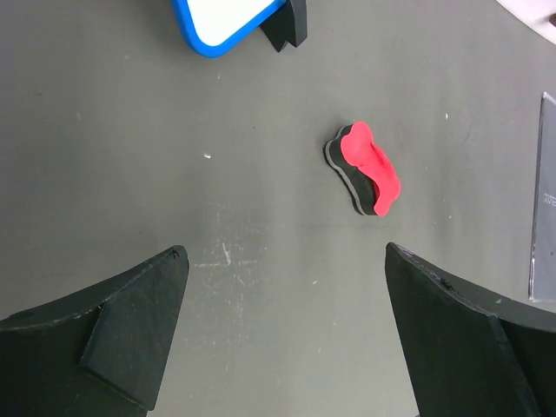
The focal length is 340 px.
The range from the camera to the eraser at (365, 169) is 253 millimetres.
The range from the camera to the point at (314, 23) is 251 millimetres.
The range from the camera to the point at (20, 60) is 151 millimetres.
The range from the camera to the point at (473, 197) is 393 millimetres.
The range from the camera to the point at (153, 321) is 111 millimetres.
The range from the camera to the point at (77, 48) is 163 millimetres.
